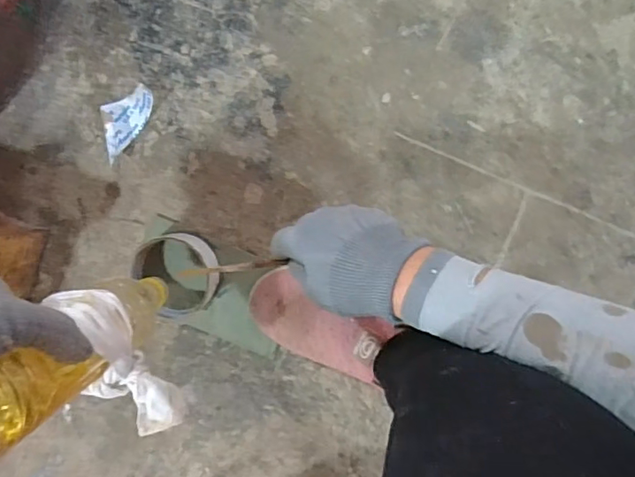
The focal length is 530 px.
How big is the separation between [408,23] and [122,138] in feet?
1.03

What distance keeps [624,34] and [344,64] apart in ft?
0.92

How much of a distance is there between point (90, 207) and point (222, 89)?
0.606ft

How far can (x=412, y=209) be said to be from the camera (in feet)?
1.77

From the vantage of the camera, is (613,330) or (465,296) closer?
(613,330)

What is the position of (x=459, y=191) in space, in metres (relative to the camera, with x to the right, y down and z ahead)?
(0.143, -0.048, 0.540)

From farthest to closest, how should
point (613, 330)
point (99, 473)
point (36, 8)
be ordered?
point (99, 473) > point (36, 8) > point (613, 330)

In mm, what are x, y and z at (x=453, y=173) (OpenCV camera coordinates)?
(137, -67, 539)

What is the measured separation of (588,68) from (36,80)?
56.3 cm

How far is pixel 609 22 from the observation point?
20.84 inches

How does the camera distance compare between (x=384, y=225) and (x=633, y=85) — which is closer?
(x=384, y=225)

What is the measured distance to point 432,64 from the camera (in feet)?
1.74

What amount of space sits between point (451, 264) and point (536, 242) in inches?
10.23

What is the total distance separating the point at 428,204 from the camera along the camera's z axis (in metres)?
0.54

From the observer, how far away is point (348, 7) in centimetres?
52.9

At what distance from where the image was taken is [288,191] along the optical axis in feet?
1.77

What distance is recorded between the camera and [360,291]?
342 mm

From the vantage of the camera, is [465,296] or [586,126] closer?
[465,296]

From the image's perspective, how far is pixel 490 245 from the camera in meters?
0.54

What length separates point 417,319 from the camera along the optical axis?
323 mm

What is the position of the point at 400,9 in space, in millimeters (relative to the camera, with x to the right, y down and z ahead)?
(83, -232, 529)

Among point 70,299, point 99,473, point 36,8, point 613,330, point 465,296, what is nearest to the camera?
point 613,330

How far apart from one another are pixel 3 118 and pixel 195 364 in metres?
0.33
